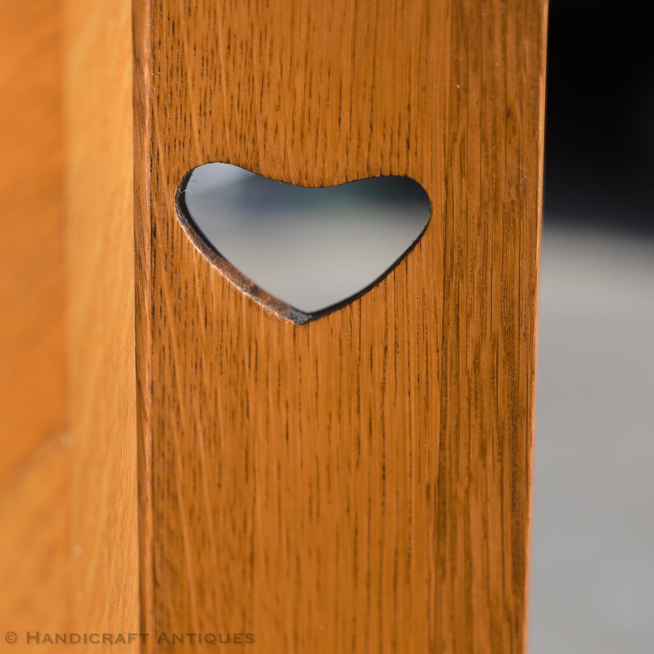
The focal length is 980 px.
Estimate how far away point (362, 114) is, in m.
0.052
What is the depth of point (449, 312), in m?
0.053
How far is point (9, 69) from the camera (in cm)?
4.7
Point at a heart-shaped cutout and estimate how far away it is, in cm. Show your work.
Position in the image: (302, 232)
Endpoints: (183, 220), (412, 244)
Size in the image = √((412 − 183)² + (244 − 220)²) = 230 px
Real size ≈ 3.8 cm
Depth = focal length × real size / size in the image = 980 × 3.8 / 230 = 16.2 cm
